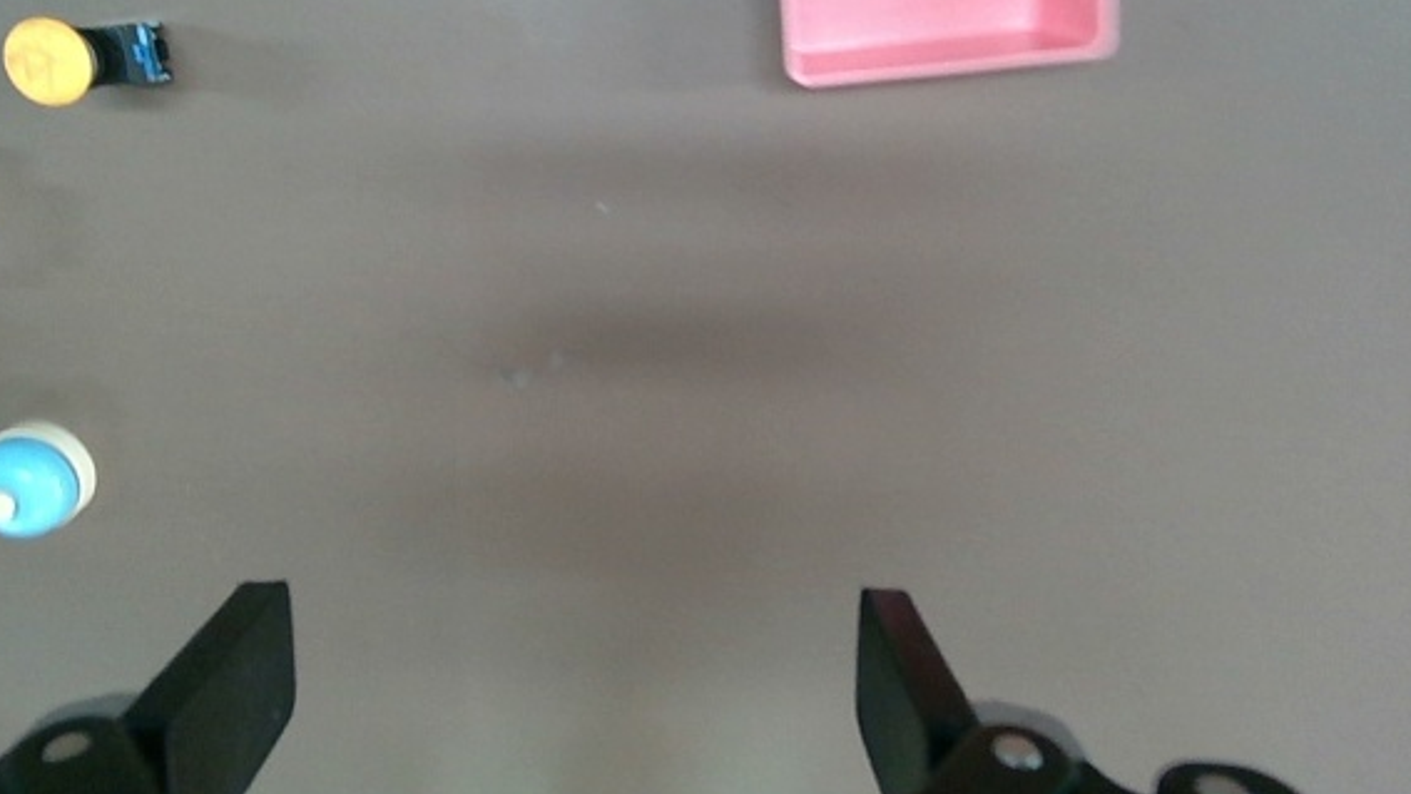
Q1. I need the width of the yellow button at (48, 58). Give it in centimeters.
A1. A grasp on the yellow button at (48, 58) requires a jaw opening of about 4.1cm.

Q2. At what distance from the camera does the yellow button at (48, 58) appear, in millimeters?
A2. The distance between the lens and the yellow button at (48, 58) is 431mm.

